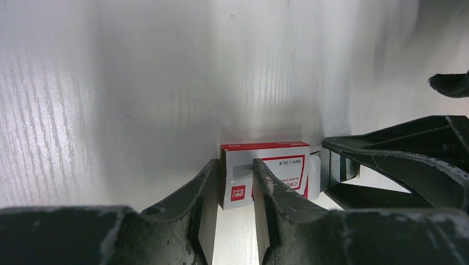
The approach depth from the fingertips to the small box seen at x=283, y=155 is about 1.1 centimetres.
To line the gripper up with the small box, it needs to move 3.3 centimetres right.
